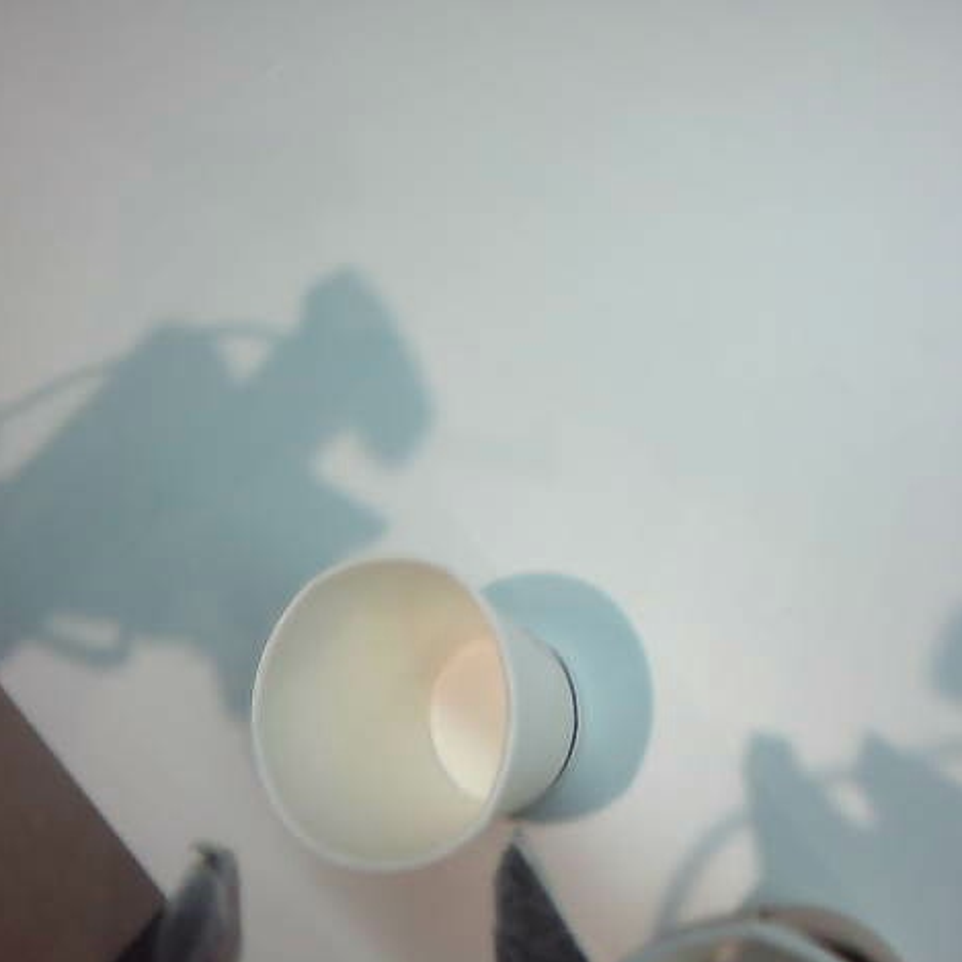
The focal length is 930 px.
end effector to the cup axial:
6.6 inches
